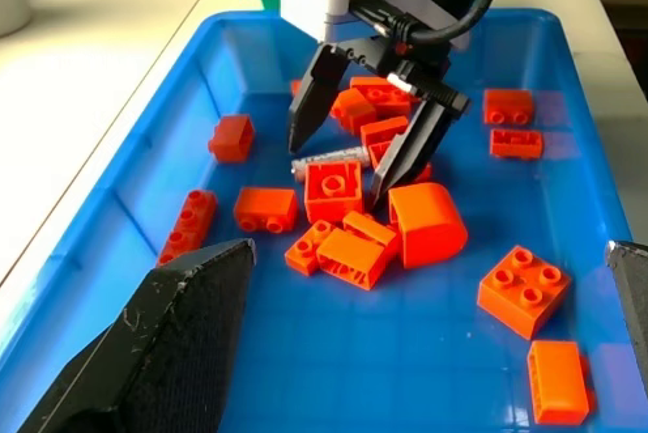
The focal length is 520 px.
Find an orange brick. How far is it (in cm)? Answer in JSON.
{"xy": [523, 291], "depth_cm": 22.2}
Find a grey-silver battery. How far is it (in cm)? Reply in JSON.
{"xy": [357, 153], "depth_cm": 30.0}
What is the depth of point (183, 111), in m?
0.292
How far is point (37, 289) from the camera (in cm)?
19.0
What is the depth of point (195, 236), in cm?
26.6
